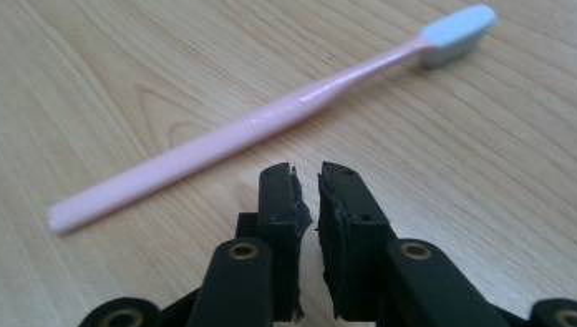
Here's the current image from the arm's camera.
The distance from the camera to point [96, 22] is 19.3 centimetres.
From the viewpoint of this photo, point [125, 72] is 17.3 centimetres away.
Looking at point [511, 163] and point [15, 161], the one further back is point [15, 161].
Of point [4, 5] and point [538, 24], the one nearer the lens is point [538, 24].
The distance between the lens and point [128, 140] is 15.4 centimetres.
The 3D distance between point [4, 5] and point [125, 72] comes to 11.1 centimetres.
